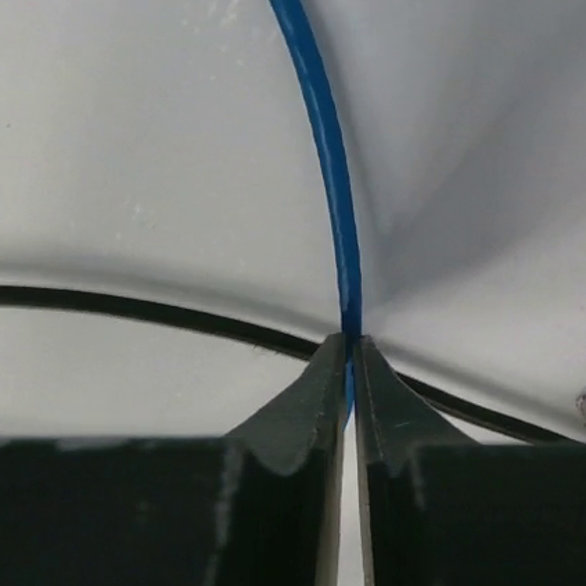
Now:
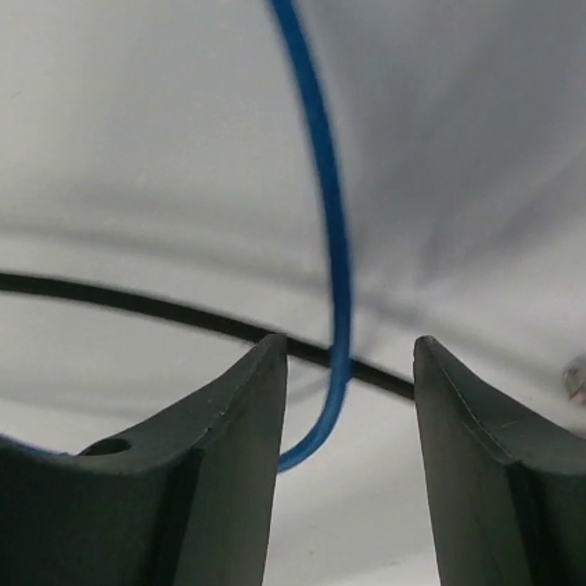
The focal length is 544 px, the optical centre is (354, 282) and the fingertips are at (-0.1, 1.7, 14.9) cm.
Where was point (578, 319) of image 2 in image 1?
out of view
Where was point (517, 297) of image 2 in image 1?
[528, 323]
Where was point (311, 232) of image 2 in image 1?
[313, 264]
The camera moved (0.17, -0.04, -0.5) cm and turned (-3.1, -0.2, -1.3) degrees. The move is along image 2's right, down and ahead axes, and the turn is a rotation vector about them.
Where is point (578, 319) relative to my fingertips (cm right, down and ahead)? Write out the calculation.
In image 1: out of view, so can't triangulate
Depth ≈ 16.2 cm
Right of the camera = (x − centre x) × depth / focal length = (578 − 354) × 16.2 / 544 = 6.7 cm
Down from the camera = (y − centre y) × depth / focal length = (319 − 282) × 16.2 / 544 = 1.1 cm
From the fingertips = (right, down, depth) − fingertips = (6.7, 1.1, 16.2) − (-0.1, 1.7, 14.9) = (6.8, -0.6, 1.3) cm
Between the fingers? no
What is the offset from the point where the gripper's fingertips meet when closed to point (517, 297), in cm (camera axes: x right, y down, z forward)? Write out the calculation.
In image 1: (528, 323)
Lens distortion: small
With the camera's turn undone = (528, 323) rotated by (3.1, 0.2, 1.3) degrees = (529, 297)
Parallax in x = 529 − 517 = 12 px
Pixels from centre = 529 − 354 = 175 px
Depth = (focal length × move right − pixels from centre × move ahead) / parallax = (544 × 0.17 − 175 × (-0.5)) / 12 = (92.48 − (-87.5)) / 12 = 179.98 / 12 = 15.0 cm
Right of the camera = (x − centre x) × depth / focal length = (517 − 354) × 15.0 / 544 = 4.5 cm
Down from the camera = (y − centre y) × depth / focal length = (297 − 282) × 15.0 / 544 = 0.4 cm
From the fingertips = (right, down, depth) − fingertips = (4.5, 0.4, 15.0) − (-0.1, 1.7, 14.9) = (4.6, -1.3, 0.1) cm
Between the fingers? maybe
